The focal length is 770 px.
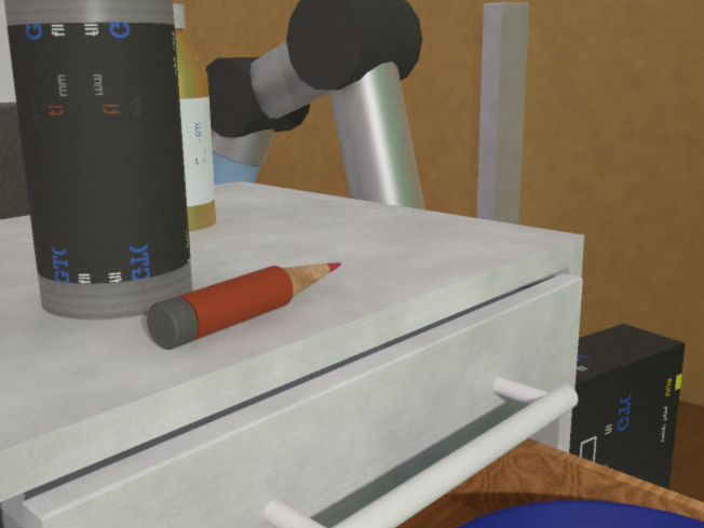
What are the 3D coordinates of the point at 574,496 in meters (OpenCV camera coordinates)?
(0.123, 0.129, 0.430)

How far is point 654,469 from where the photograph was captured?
0.716 m

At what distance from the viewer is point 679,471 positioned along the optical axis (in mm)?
2550

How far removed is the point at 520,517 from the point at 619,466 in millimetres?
335

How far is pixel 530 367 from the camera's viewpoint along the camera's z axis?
386mm

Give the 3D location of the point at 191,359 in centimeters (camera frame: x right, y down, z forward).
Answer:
(-5.5, 3.3, 26.2)

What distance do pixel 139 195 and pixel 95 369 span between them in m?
0.075

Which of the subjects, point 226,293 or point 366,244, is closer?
point 226,293

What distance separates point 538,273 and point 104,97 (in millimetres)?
232

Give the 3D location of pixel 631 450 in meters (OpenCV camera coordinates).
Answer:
(0.246, 0.165, 0.686)

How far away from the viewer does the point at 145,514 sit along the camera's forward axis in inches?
8.88

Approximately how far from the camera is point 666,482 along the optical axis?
73.3 cm

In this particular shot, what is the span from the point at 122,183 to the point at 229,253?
0.381ft

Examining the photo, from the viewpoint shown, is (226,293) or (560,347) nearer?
(226,293)

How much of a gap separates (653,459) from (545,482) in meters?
0.320

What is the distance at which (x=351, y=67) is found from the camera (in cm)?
65.0

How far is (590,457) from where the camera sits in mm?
651

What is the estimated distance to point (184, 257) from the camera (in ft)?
1.054

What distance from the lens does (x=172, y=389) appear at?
240 mm

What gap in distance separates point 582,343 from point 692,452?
2261mm
